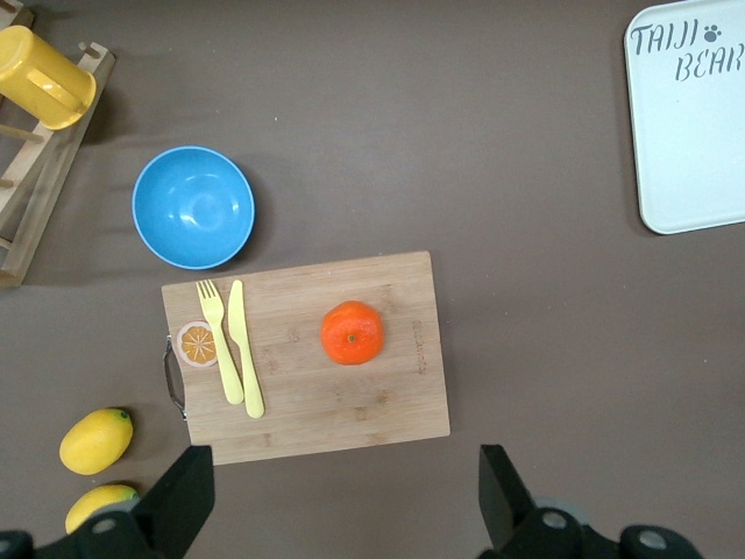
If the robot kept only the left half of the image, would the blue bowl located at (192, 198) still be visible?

yes

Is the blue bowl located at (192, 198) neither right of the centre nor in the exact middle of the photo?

yes

